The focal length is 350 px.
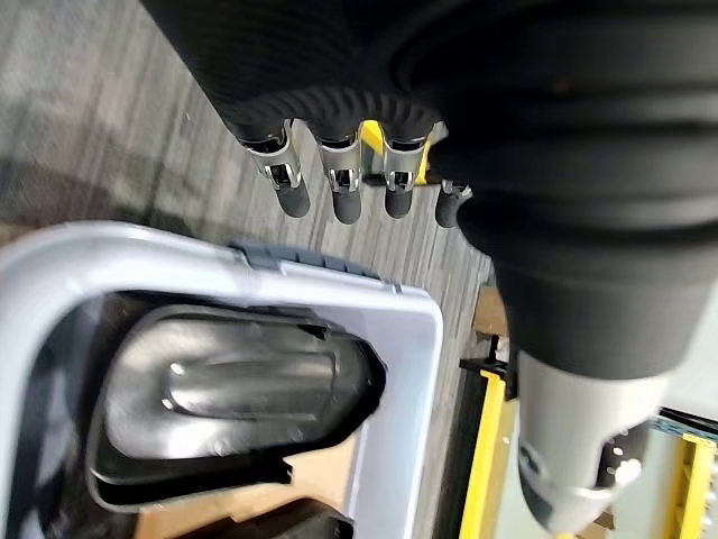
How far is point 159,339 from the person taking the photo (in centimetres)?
26.3

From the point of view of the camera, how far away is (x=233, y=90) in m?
0.083

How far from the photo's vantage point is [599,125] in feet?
0.146

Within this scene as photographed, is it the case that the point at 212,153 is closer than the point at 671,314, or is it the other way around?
the point at 671,314

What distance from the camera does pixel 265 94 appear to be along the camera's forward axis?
8.2 centimetres

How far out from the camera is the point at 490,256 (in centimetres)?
6.5

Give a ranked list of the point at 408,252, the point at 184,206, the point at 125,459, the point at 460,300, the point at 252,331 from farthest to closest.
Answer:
the point at 460,300, the point at 408,252, the point at 184,206, the point at 252,331, the point at 125,459

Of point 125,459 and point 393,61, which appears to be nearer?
point 393,61

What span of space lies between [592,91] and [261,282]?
0.696ft

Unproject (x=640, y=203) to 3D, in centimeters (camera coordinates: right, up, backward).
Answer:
(3.6, 1.1, -4.6)

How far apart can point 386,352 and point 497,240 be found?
0.409 metres

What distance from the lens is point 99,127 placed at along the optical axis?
60.2 cm

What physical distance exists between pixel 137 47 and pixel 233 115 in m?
0.754

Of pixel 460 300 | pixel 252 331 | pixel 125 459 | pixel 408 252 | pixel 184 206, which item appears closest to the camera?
pixel 125 459

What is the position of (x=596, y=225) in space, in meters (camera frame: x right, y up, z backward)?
(0.032, 0.009, -0.049)

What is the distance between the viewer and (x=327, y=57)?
0.066 m

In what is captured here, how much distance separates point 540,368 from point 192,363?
28.3cm

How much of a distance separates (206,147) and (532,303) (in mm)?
816

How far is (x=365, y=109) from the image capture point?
0.289 feet

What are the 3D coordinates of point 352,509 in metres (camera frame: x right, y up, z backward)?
(-0.018, -0.303, -0.486)

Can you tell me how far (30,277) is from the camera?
146mm

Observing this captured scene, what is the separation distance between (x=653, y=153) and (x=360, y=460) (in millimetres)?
519
